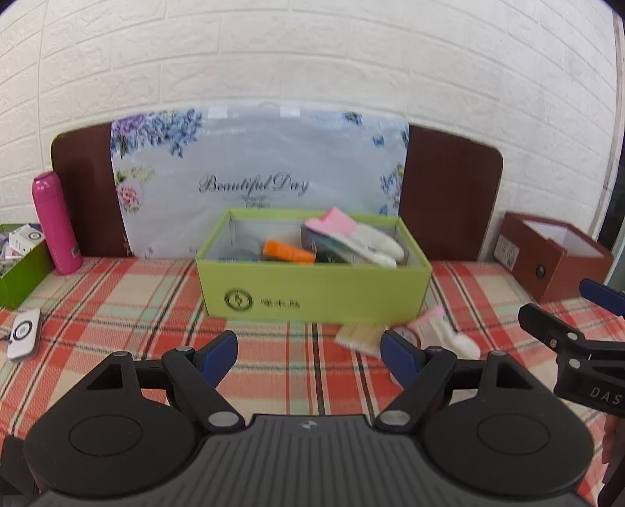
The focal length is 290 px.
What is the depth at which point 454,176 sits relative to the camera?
17.52 inches

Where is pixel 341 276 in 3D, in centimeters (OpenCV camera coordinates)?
(3.6, 1.4, 32.2)

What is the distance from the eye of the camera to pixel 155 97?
1.179ft

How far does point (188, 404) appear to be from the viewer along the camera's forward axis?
0.07m

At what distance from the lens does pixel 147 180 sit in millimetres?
404

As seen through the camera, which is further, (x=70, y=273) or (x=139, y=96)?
(x=70, y=273)

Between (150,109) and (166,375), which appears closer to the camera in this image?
(166,375)

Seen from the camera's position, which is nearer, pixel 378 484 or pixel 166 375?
pixel 378 484

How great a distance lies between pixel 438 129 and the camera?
40.7 cm

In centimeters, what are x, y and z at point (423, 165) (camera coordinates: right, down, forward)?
(18.9, -16.2, 43.4)

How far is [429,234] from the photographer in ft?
1.64

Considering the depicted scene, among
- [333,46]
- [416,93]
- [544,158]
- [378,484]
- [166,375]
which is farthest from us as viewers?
[544,158]

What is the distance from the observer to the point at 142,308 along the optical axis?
0.36m

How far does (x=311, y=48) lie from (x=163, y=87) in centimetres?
23.6

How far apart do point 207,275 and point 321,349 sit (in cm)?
15.9

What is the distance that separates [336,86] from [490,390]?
1.446ft

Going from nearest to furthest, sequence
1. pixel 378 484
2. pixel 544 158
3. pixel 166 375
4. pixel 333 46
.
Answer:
pixel 378 484 → pixel 166 375 → pixel 333 46 → pixel 544 158

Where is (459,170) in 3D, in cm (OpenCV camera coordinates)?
(26.3, -16.3, 43.9)

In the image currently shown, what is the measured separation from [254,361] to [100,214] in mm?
396

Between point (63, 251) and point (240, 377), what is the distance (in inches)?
16.48

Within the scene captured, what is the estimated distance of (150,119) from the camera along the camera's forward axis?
14.20 inches

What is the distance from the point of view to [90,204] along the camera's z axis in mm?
415

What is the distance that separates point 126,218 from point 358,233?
0.39m
